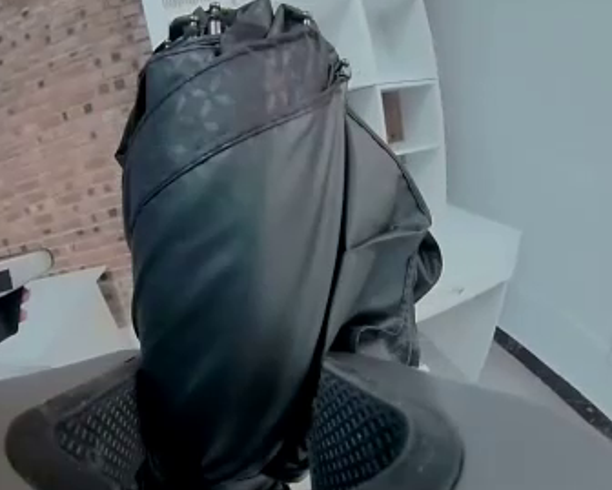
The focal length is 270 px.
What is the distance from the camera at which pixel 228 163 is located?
0.234ft

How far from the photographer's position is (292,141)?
7.8cm

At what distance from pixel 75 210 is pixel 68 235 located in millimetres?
139

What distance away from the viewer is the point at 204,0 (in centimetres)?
60.2

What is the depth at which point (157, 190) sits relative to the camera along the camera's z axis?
7.2cm

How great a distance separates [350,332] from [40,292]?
139.1 centimetres

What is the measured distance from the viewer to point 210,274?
7.4 cm

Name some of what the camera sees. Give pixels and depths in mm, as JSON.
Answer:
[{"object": "umbrella", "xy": [243, 248], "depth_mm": 74}]

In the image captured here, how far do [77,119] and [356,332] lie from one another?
130.4 cm

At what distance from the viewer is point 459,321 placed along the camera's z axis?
114.3 cm

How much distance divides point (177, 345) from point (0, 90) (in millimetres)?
1530

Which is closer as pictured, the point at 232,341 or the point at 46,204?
the point at 232,341

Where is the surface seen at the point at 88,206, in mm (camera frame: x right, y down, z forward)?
(-949, -157, 958)

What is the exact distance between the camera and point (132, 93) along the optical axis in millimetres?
862

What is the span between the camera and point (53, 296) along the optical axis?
83.2 cm

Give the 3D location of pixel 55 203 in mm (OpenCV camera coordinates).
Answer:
(-1104, -171, 893)

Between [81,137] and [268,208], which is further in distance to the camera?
[81,137]

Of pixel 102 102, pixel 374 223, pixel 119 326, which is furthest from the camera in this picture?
pixel 119 326
